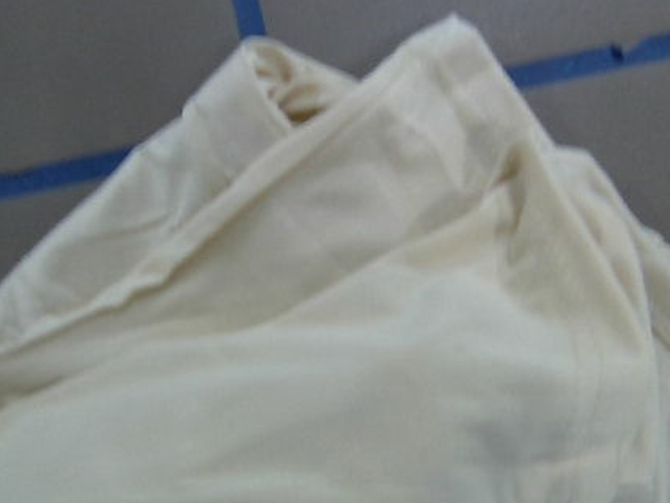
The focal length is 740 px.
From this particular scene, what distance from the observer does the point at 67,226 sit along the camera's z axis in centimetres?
25.7

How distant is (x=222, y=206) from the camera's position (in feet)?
0.828

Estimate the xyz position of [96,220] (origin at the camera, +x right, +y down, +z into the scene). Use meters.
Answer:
(-0.084, -0.011, 0.259)

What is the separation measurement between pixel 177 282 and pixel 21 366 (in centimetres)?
5.8

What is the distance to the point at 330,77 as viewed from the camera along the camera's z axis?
10.50 inches

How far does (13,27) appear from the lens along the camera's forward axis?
279mm

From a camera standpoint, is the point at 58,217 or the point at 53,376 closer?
the point at 53,376

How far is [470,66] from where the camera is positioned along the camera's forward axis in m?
0.262

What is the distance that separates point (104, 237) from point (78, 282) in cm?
1.8

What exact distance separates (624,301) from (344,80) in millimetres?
122

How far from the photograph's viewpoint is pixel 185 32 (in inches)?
10.87

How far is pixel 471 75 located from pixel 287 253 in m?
0.091

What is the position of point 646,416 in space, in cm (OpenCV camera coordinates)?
(10.1, 5.3, 23.8)

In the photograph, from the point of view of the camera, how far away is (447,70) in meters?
0.262

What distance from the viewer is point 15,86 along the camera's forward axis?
0.904ft

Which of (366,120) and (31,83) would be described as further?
(31,83)

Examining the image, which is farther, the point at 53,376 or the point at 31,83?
the point at 31,83

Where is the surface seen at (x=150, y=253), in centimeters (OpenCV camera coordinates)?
(-6.5, 0.1, 25.7)

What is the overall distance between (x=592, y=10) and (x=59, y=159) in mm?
203

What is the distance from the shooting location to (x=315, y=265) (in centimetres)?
25.5

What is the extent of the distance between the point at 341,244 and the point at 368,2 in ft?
0.304
